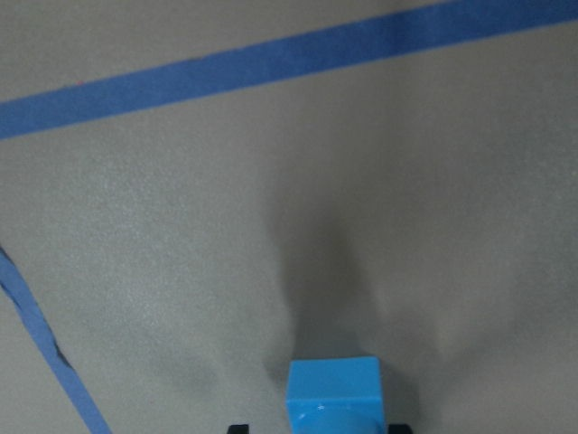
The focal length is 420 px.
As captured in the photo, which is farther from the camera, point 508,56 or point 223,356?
point 223,356

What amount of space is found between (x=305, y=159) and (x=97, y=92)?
0.065 metres

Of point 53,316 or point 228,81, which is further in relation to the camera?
point 53,316

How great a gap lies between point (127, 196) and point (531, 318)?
145mm

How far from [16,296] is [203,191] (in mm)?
93

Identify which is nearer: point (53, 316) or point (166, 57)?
point (166, 57)

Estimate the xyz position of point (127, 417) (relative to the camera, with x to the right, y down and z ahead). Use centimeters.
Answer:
(-7.3, 9.0, 19.0)

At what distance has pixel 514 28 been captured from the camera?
10.8 centimetres

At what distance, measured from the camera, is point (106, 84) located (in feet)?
0.407

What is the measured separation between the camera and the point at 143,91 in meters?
0.124

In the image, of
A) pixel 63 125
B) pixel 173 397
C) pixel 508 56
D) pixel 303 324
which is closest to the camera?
pixel 508 56

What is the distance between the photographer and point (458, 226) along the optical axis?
0.438 ft

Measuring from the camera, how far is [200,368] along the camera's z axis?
6.78 inches

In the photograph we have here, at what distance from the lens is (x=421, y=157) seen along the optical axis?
0.409 feet

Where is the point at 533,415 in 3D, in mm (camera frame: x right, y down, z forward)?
(97, 78, 167)

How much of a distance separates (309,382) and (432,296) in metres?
0.053

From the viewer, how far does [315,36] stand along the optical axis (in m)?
0.113

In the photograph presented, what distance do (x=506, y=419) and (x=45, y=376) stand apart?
0.641 feet

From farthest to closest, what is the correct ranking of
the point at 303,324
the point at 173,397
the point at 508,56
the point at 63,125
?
1. the point at 173,397
2. the point at 303,324
3. the point at 63,125
4. the point at 508,56

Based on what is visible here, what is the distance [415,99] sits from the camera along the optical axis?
0.118 metres

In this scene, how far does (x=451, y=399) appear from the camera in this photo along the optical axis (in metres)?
0.167

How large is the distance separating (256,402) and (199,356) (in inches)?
1.30

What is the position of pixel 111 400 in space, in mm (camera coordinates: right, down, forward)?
(-79, 80, 186)
